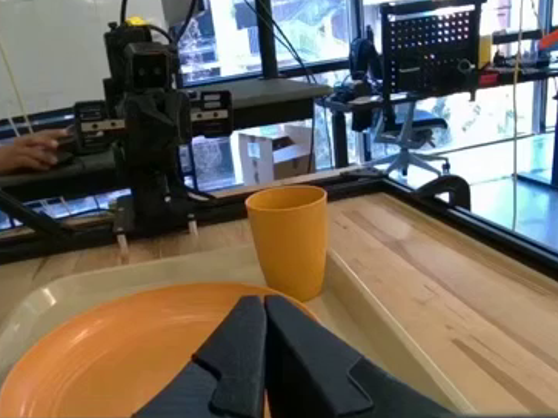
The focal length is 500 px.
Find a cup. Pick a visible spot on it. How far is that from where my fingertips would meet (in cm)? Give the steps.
Where the fingertips would meet: pixel (267, 315), depth: about 10.9 cm
Cup: pixel (300, 249), depth: about 47.9 cm
Forward = object depth - fingertip depth = 47.9 - 10.9 = 37.0 cm
Right of the fingertips: about 6.8 cm
Down from the fingertips: about 0.0 cm
Straight-line distance = sqrt(forward^2 + right^2 + down^2) = sqrt(37.0^2 + 6.8^2 + 0.0^2) = 37.6 cm
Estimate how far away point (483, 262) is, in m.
0.538
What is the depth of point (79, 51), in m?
3.078
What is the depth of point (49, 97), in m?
3.142
